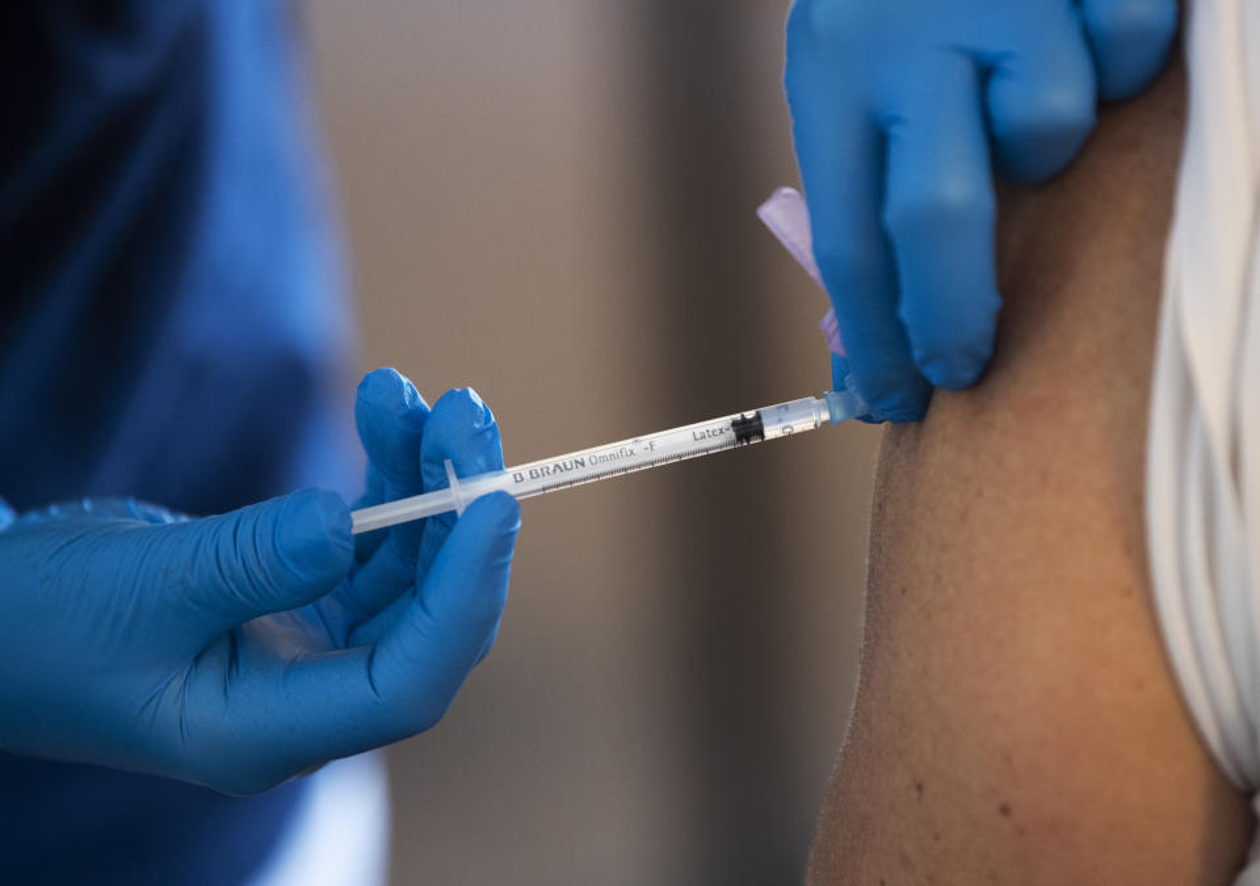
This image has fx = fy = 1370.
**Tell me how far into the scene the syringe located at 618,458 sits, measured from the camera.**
27.5 centimeters

